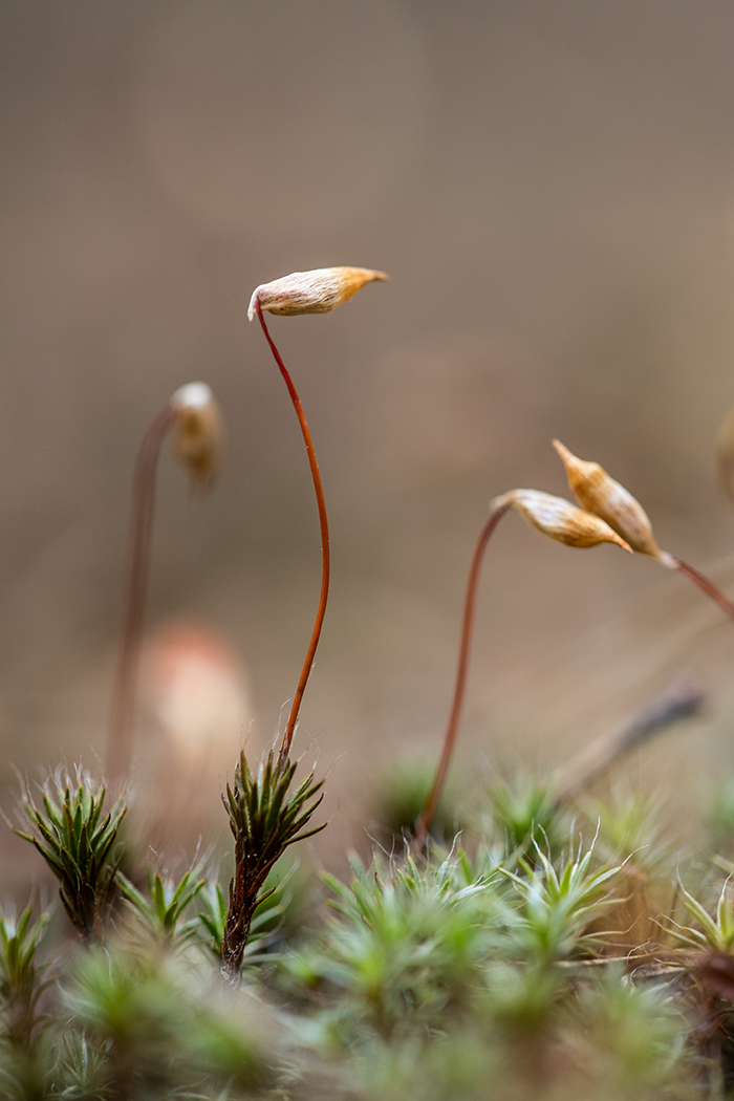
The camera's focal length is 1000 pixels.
### depth from camera for the pale seed-like capsule near [311, 290]
[mm]
50 millimetres.

### Please tell me how long the slender brown stem near [325, 543] is. [mm]
22 millimetres.

### Report the point-to-point distance between the pale seed-like capsule near [311, 290] and the slender brown stem near [325, 543]. [mm]
13 millimetres.

